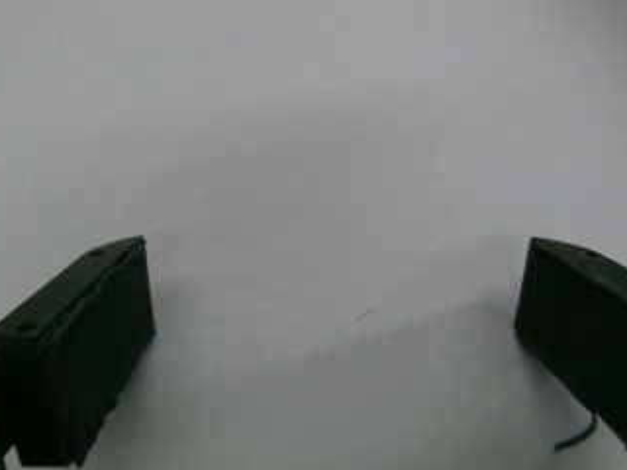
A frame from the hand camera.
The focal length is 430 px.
How far are pixel x=96, y=46 and pixel x=584, y=449 from each other (centimetres)?
~17.5 cm.

farther from camera: pixel x=569, y=249 than pixel x=316, y=175? Reply YES or NO.
NO.

How far does pixel x=490, y=104 lie from the point of view of this shot (centimetres)?
~13.2 cm.

Please report the distance between the lens and pixel x=96, y=46. Answer in centimetres.
~14.0 cm.

what is the distance from camera to pixel x=584, y=449 minus the distance to pixel x=61, y=335
Answer in centimetres.
~2.8 cm.

